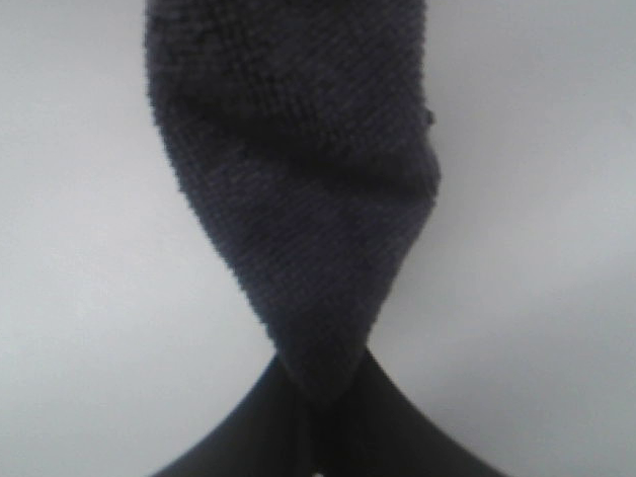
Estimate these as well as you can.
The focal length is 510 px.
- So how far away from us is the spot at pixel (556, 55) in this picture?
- 25.6 cm.
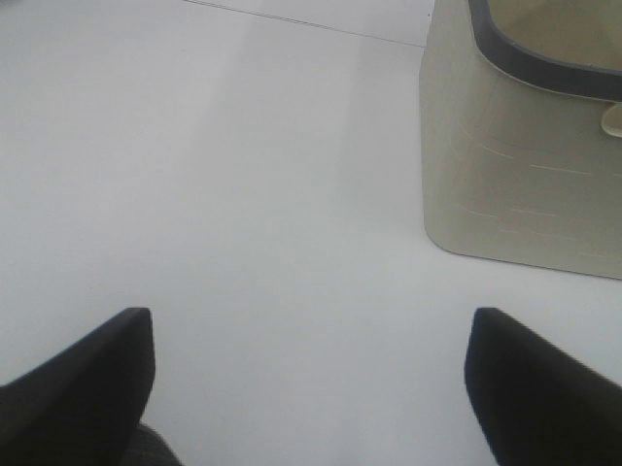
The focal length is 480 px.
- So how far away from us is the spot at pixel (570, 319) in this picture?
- 40.2 cm.
